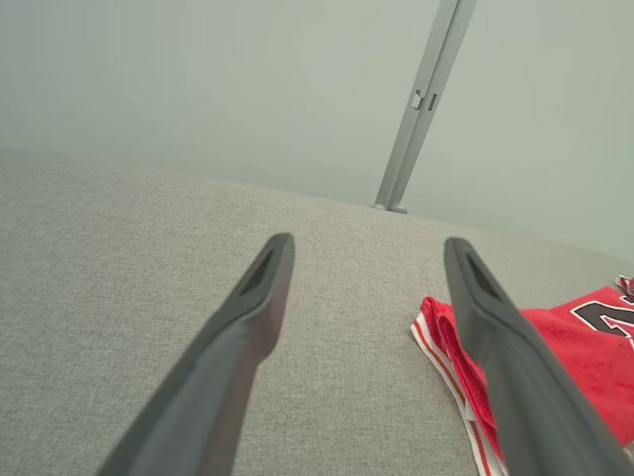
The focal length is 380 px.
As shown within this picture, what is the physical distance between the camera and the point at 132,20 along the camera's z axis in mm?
617

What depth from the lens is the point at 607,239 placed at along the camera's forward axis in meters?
0.93

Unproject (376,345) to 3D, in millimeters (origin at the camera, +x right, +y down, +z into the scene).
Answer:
(46, 81, 281)

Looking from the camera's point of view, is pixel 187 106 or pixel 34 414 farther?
pixel 187 106

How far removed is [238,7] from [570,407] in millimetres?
710

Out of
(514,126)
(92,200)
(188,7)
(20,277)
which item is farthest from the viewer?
(514,126)

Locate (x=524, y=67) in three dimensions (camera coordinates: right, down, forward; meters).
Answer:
(0.414, -0.341, 0.697)

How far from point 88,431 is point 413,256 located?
0.31m

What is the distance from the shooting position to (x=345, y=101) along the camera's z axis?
0.70 meters

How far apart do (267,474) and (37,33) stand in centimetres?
75.1

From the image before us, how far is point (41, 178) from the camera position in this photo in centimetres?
38.7

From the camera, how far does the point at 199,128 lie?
2.341 feet

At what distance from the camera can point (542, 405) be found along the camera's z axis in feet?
0.20

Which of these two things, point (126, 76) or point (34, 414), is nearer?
point (34, 414)

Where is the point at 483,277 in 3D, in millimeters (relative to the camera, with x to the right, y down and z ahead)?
(40, 10, 86)

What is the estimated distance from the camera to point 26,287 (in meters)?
0.27

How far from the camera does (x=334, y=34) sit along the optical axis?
642mm

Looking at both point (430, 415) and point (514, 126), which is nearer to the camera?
point (430, 415)

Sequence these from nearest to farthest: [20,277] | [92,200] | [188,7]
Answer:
[20,277] < [92,200] < [188,7]

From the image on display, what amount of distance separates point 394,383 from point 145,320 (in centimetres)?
17.4

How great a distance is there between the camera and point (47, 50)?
0.63 m

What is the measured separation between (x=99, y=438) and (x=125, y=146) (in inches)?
25.16

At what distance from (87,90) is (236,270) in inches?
21.90
